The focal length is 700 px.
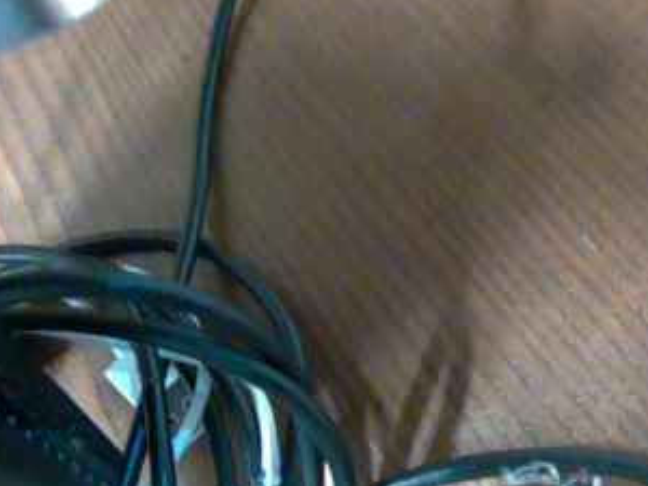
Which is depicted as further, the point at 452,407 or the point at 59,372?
the point at 59,372

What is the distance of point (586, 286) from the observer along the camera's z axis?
14.5cm

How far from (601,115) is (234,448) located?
112mm

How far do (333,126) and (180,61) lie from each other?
53 millimetres

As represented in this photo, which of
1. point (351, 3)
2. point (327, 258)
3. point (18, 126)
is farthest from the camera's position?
point (18, 126)

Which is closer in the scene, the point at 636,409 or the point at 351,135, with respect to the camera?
the point at 636,409

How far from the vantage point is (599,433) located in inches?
5.25

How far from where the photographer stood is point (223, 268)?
0.175m

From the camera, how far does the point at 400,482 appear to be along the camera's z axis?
140 mm

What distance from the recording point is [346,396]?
154mm

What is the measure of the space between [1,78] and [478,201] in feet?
0.501

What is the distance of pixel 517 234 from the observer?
0.154m

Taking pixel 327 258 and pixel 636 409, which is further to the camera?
pixel 327 258

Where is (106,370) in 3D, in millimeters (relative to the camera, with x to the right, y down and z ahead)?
(-52, 31, 175)

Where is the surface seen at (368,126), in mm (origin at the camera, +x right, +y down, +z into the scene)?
(12, -29, 177)

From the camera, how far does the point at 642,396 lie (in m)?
0.133

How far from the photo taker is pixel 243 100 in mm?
193

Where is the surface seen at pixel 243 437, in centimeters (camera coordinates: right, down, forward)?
(-1.7, 4.2, 15.1)

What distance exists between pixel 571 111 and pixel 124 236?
0.375ft

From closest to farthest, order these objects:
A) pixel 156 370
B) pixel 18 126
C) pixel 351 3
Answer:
pixel 156 370
pixel 351 3
pixel 18 126

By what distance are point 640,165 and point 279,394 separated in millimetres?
93

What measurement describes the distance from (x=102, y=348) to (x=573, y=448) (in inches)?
4.49

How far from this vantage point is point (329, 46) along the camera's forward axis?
7.50 inches
